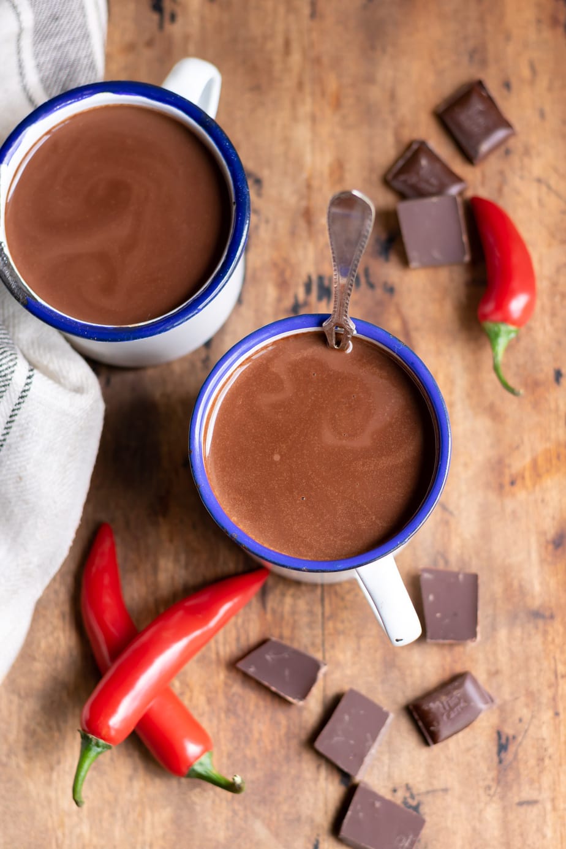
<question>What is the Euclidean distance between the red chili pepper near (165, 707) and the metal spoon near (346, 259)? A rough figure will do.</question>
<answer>177mm</answer>
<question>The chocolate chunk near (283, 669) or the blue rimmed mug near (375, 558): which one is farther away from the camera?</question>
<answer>The chocolate chunk</answer>
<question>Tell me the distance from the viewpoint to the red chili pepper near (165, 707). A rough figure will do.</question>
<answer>455mm</answer>
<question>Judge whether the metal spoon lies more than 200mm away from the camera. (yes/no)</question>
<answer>Yes</answer>
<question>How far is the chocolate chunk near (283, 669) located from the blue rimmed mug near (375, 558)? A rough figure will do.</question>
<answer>85mm</answer>
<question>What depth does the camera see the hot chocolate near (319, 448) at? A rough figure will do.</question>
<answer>414mm</answer>
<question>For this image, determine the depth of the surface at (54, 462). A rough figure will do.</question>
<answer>456mm</answer>
